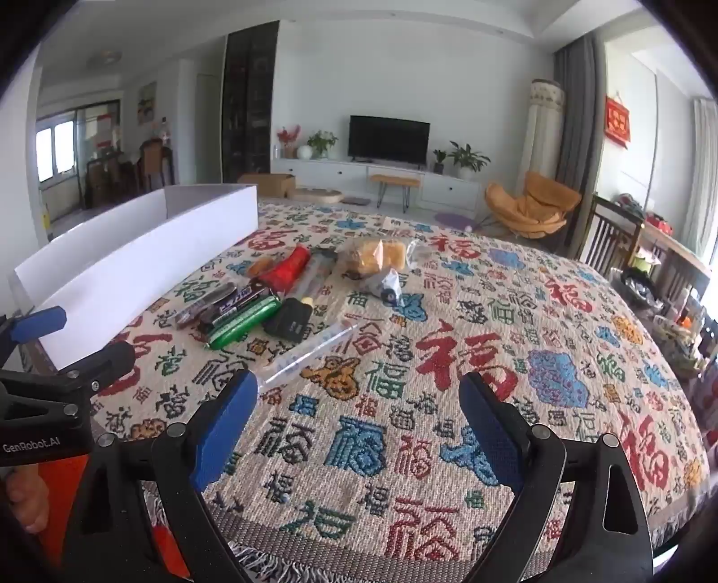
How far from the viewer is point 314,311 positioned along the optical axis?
347mm

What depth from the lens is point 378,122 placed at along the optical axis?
2.558 meters

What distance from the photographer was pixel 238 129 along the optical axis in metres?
2.812

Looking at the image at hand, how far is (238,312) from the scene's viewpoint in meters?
0.296

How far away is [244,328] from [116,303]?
0.617 ft

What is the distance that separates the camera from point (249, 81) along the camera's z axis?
7.936ft

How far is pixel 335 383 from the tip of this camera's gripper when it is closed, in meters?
0.131

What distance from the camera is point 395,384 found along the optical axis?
255 millimetres

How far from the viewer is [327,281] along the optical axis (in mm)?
411

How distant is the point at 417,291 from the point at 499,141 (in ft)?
9.546

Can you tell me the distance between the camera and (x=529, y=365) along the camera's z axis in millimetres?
281

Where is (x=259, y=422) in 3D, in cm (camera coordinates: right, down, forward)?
(-8.1, 10.6, 20.7)

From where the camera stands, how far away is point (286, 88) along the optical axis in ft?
8.202

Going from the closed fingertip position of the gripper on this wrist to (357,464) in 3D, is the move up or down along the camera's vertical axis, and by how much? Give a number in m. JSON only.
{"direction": "down", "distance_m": 0.091}

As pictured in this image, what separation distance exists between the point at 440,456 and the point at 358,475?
2.74 inches

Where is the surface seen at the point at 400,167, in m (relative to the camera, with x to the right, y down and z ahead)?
(0.501, -1.435, 2.787)

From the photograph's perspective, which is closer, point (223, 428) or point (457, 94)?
point (223, 428)

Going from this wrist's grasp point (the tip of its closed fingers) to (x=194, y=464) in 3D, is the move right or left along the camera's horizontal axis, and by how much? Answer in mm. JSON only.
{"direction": "left", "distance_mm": 44}

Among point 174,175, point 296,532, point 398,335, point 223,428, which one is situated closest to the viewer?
point 223,428

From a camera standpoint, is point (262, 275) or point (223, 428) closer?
point (223, 428)

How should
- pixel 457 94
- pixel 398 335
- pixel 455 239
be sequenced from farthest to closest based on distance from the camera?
pixel 457 94, pixel 455 239, pixel 398 335

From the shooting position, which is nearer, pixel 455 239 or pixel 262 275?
pixel 262 275

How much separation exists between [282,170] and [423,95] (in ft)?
5.972

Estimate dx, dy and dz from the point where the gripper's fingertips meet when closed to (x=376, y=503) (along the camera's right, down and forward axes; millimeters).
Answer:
(14, 111, 29)

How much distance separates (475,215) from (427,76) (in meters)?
1.629

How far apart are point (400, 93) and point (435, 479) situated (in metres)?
3.206

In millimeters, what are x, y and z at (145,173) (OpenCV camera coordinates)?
(-3022, -1779, 2835)
